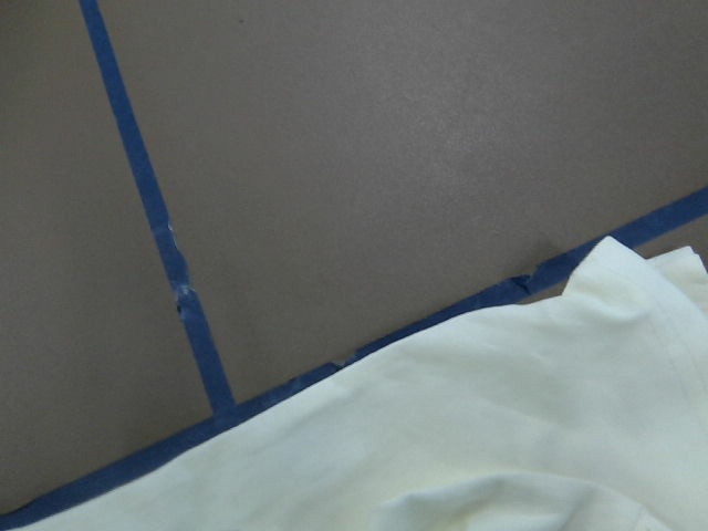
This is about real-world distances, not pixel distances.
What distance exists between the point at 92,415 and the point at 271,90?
6.58 inches

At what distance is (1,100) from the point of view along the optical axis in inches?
10.87

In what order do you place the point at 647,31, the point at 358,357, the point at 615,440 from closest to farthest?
the point at 615,440 < the point at 358,357 < the point at 647,31

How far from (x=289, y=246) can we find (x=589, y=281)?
0.12 m

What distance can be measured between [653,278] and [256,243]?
157 millimetres

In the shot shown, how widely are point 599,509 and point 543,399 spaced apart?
1.50 inches

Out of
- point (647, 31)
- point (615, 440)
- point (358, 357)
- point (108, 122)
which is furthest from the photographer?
point (108, 122)

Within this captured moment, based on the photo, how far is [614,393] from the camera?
0.18 metres

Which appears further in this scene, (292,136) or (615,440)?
(292,136)

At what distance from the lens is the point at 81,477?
206mm

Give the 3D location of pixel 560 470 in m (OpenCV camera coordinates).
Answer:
(0.070, 0.071, 0.175)

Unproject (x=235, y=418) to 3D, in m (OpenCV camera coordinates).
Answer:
(-0.048, 0.062, 0.203)

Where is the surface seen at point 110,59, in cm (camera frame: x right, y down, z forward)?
(-13.1, -10.9, 27.3)

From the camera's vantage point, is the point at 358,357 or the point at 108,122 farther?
the point at 108,122

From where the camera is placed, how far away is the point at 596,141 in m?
0.21

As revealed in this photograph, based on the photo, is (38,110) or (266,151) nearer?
(266,151)

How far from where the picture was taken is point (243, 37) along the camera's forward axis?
26.2 centimetres

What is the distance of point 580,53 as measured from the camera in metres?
0.23

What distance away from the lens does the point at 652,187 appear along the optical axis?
205 millimetres

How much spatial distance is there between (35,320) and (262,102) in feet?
0.48

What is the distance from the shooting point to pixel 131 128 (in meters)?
0.26

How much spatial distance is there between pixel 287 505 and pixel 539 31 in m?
0.23

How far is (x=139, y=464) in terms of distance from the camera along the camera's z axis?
0.668 feet
